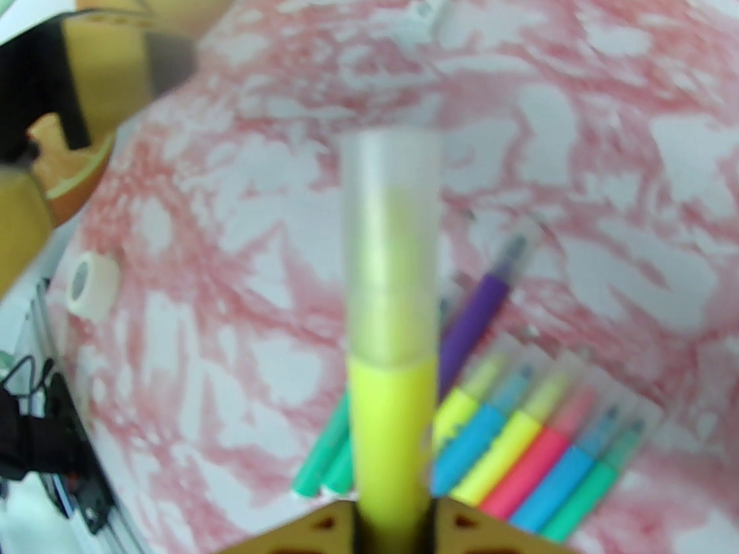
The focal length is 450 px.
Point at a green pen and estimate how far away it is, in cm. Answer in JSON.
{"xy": [626, 443], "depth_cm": 17.5}
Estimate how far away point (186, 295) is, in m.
0.325
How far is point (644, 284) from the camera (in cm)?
19.4
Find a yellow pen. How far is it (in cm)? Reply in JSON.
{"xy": [388, 166], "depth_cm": 5.9}
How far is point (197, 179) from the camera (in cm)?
36.1
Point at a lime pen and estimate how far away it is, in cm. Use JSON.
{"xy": [527, 422], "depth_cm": 19.1}
